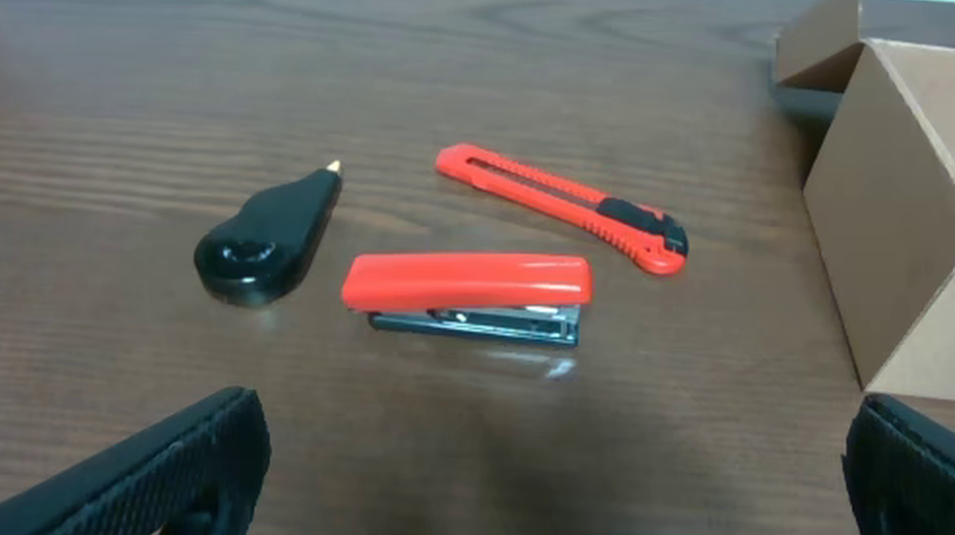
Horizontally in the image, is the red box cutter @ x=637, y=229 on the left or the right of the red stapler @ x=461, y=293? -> right
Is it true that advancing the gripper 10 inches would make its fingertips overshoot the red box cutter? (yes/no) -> yes
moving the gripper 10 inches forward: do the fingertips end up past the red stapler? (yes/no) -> yes
